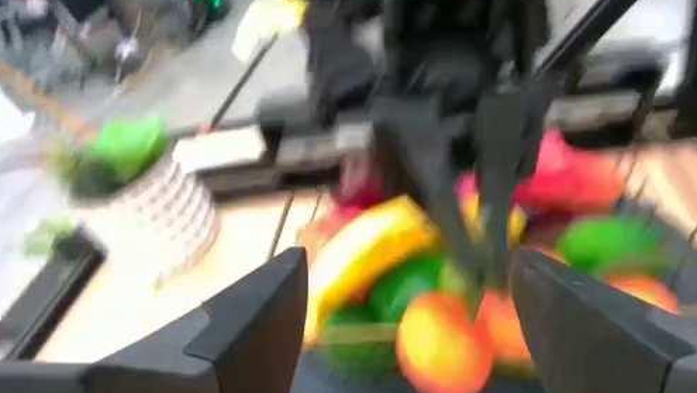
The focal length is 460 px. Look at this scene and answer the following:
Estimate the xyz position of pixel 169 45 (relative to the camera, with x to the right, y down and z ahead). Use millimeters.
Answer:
(-1743, -1472, 4498)

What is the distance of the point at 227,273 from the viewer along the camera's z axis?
52.9 cm

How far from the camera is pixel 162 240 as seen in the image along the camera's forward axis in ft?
1.718

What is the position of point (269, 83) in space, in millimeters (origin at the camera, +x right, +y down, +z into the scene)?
(-536, -770, 3138)

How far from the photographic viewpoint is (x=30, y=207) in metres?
2.789

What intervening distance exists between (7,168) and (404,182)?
4.056 metres

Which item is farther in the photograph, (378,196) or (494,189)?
(378,196)

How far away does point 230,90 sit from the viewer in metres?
3.240

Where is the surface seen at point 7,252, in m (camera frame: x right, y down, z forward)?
(-1.811, 0.300, 2.474)

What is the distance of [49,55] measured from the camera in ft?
15.143

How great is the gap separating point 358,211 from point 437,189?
19.2 cm

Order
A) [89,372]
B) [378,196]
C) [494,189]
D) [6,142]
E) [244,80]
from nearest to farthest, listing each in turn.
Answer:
[89,372]
[494,189]
[378,196]
[244,80]
[6,142]

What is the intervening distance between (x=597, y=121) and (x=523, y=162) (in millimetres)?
47

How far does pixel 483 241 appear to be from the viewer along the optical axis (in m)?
0.171

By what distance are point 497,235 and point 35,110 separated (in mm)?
4978

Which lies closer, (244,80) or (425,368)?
(425,368)

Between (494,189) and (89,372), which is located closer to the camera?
(89,372)

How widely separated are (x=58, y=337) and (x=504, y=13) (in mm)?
579

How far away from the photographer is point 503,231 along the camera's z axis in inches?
6.66

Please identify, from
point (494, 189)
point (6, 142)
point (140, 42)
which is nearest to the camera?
point (494, 189)

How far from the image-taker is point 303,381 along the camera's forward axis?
0.391 metres

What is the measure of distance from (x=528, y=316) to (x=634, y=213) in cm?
39.0

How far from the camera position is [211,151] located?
0.750 meters
